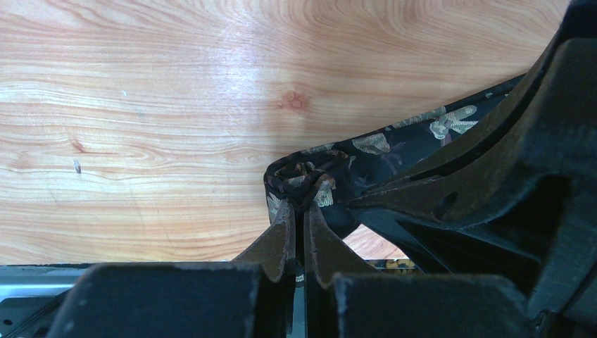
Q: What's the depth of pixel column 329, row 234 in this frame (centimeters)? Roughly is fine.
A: Roughly 10cm from the viewpoint.
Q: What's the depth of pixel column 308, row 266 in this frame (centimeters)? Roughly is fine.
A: Roughly 7cm from the viewpoint.
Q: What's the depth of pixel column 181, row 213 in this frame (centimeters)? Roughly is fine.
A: Roughly 20cm from the viewpoint.
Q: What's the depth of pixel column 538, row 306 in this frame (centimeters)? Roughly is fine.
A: Roughly 6cm from the viewpoint.
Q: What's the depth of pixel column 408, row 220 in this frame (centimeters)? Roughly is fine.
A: Roughly 10cm from the viewpoint.
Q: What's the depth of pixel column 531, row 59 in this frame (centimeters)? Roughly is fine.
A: Roughly 17cm from the viewpoint.
